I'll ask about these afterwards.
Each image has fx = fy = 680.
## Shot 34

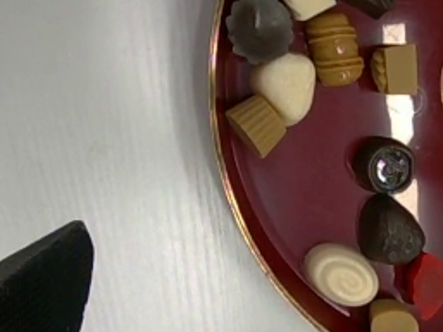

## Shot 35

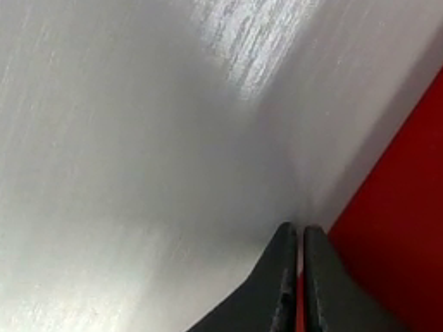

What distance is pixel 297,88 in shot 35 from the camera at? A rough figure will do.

13 cm

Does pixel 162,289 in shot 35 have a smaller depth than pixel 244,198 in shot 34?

Yep

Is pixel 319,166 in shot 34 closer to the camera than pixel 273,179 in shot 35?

Nope

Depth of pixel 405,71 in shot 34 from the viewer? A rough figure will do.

29 cm

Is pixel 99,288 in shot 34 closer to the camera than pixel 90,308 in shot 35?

Nope

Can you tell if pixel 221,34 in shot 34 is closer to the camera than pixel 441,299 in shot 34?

Yep

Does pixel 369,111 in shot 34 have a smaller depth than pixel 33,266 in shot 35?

Nope

